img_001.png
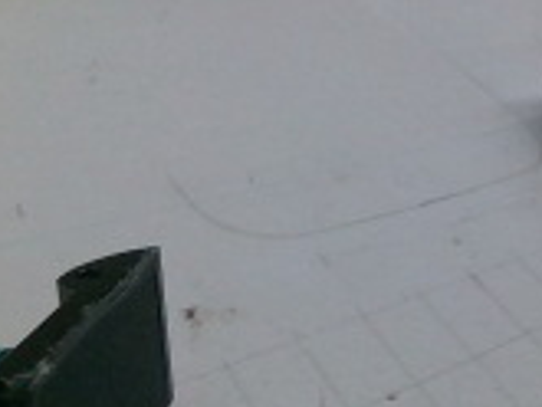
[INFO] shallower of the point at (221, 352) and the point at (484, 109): the point at (221, 352)
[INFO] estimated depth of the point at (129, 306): 0.088 meters
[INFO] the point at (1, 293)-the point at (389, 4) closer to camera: the point at (1, 293)
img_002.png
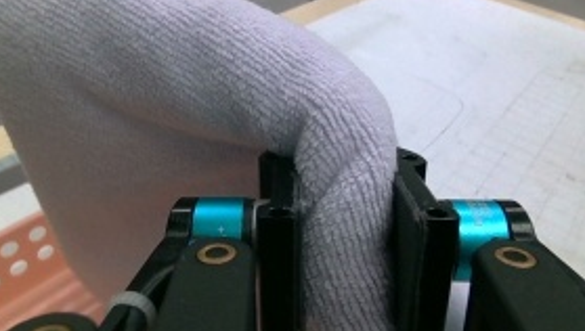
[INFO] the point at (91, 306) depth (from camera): 0.269 meters
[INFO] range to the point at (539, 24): 0.664 meters
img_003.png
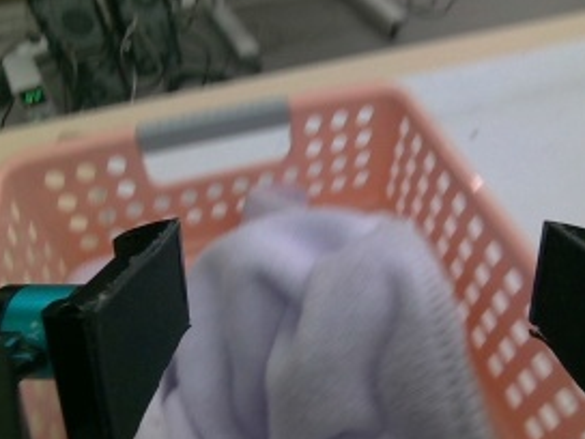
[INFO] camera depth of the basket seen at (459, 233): 0.231 meters
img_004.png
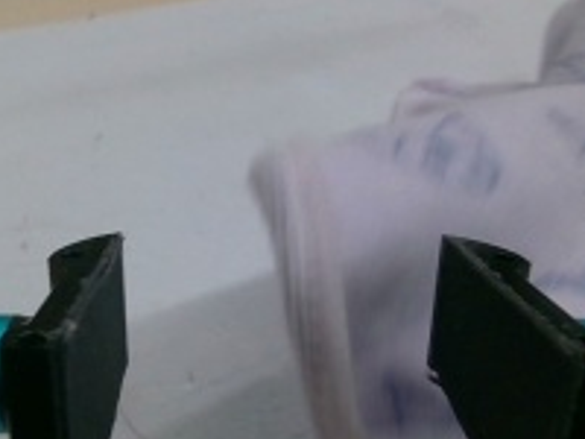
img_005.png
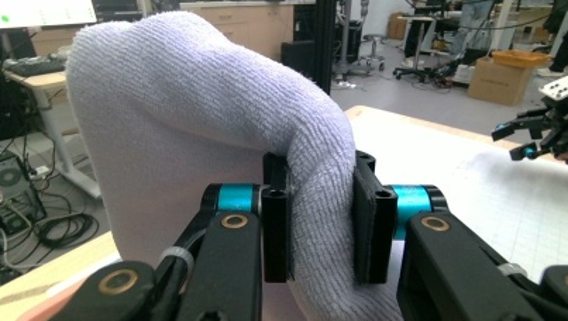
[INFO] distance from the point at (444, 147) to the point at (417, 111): 2.212 meters
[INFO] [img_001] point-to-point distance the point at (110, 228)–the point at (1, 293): 0.034 meters
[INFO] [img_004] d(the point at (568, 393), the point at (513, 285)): 0.019 meters
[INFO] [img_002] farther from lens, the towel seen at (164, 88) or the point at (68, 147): the point at (68, 147)
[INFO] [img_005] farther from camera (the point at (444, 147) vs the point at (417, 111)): the point at (417, 111)
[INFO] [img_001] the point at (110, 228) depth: 0.198 meters
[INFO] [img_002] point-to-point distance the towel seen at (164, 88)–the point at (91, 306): 0.221 meters
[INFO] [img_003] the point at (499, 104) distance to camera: 0.383 meters
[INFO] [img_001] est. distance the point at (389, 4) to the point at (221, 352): 0.231 meters
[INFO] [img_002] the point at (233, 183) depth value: 0.117 meters
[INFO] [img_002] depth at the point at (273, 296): 0.081 meters
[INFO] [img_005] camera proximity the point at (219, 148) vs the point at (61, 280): the point at (219, 148)
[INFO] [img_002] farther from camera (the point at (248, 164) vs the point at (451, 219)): the point at (248, 164)
